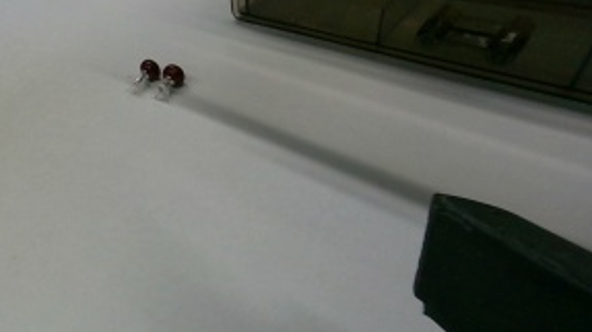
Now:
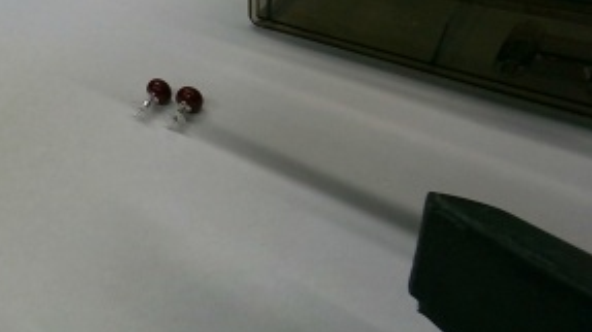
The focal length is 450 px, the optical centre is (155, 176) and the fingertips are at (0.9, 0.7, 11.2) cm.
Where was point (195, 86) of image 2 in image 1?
[178, 64]
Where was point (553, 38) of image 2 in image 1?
[467, 18]
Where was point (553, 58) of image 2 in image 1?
[464, 33]
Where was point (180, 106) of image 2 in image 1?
[165, 80]
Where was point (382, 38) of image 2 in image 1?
[339, 25]
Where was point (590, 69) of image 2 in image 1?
[486, 39]
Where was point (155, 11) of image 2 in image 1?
[155, 10]
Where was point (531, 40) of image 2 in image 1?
[442, 17]
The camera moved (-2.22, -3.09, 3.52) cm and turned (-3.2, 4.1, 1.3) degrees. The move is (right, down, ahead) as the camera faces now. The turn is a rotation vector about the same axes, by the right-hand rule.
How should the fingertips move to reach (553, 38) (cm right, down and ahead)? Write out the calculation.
In image 1: (467, 18)
Lens distortion: small
Without the rotation = (467, 18) rotated by (3.2, -4.1, -1.3) degrees = (424, -9)
Shift in x = 424 - 553 = -129 px
Pixels from centre = 424 - 155 = 269 px
Depth = (focal length * move right - pixels from centre * move ahead) / shift = (450 * (-2.22) - 269 * 3.52) / (-129) = (-999 - 946.88) / (-129) = -1945.88 / (-129) = 15.1 cm
Right of the camera ≈ 13.5 cm
Down from the camera ≈ -4.7 cm
Offset = (right, down, depth) - fingertips = (13.5, -4.7, 15.1) - (0.9, 0.7, 11.2) = (12.6, -5.4, 3.9) cm
Would the fingertips close on that exact spot? no
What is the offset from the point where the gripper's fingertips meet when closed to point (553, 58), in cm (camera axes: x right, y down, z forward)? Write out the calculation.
In image 1: (464, 33)
Lens distortion: small
Without the rotation = (464, 33) rotated by (3.2, -4.1, -1.3) degrees = (421, 5)
Shift in x = 421 - 553 = -132 px
Pixels from centre = 421 - 155 = 266 px
Depth = (focal length * move right - pixels from centre * move ahead) / shift = (450 * (-2.22) - 266 * 3.52) / (-132) = (-999 - 936.32) / (-132) = -1935.32 / (-132) = 14.7 cm
Right of the camera = (x - centre x) * depth / focal length = (553 - 155) * 14.7 / 450 = 13.0 cm
Down from the camera = (y - centre y) * depth / focal length = (58 - 176) * 14.7 / 450 = -3.9 cm
Offset = (right, down, depth) - fingertips = (13.0, -3.9, 14.7) - (0.9, 0.7, 11.2) = (12.1, -4.6, 3.5) cm
Would the fingertips close on that exact spot? no
